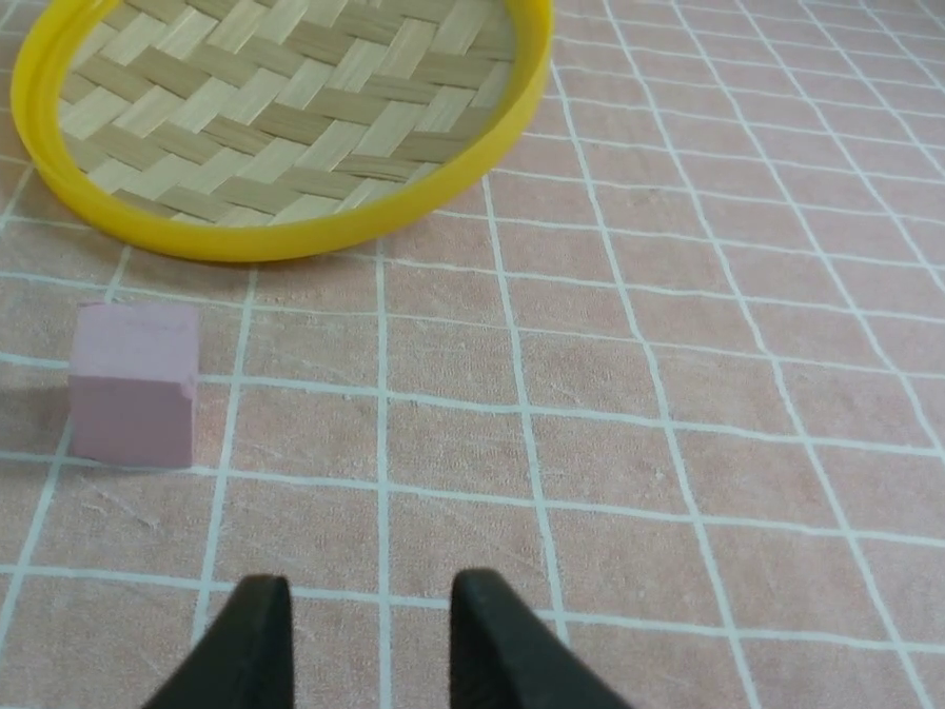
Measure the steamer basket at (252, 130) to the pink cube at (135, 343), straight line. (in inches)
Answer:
6.6 in
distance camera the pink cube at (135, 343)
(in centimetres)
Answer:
26.6 cm
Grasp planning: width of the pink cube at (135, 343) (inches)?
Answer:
1.3 in
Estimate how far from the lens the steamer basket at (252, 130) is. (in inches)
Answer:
15.8 in
